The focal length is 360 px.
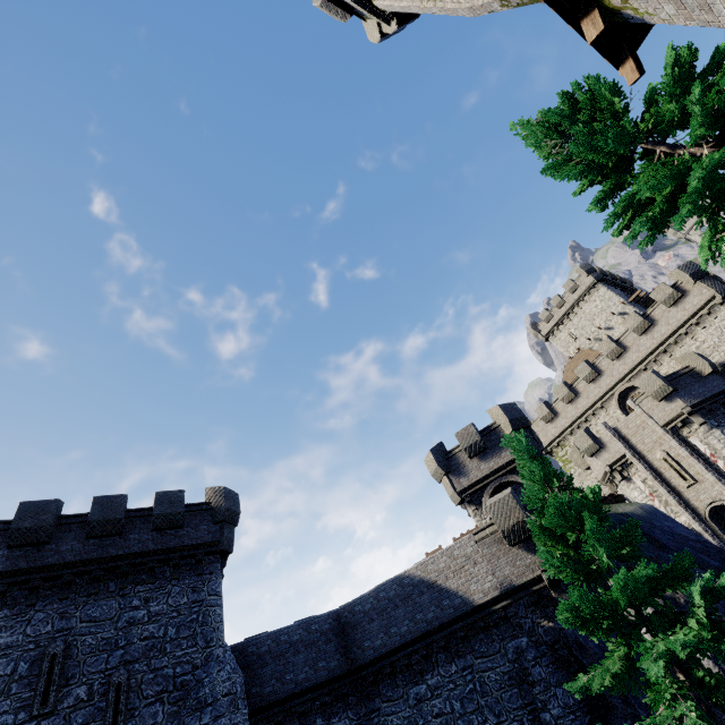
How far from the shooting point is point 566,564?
10641 mm

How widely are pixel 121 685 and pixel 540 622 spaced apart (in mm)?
16153

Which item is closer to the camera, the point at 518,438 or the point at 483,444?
the point at 518,438

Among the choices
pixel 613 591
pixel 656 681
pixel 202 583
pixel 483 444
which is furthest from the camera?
pixel 483 444

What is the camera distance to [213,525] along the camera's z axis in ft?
60.5

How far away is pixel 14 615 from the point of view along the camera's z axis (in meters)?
13.7

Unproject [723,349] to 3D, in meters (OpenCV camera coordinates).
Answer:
(27.26, -0.98, 27.39)

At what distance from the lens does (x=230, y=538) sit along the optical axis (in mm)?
18469

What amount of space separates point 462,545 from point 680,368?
23.0 metres

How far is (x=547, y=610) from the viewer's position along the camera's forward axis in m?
14.6

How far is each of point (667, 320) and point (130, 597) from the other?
4063cm

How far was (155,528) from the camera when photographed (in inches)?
672

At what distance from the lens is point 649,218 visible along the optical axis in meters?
9.84

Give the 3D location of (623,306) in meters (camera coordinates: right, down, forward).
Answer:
(32.12, -6.90, 44.59)

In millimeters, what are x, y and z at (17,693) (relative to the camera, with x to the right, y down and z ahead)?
(-11776, 11312, 12375)

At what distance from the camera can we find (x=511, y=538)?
1556cm

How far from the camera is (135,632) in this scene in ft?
48.2

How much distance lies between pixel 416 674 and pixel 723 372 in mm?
30166

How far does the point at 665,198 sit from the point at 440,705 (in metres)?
20.0

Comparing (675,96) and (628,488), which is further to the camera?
(628,488)

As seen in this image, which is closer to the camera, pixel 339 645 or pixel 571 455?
pixel 339 645

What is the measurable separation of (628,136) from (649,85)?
9.94 ft

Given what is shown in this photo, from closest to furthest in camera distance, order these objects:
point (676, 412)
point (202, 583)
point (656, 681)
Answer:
point (656, 681), point (202, 583), point (676, 412)
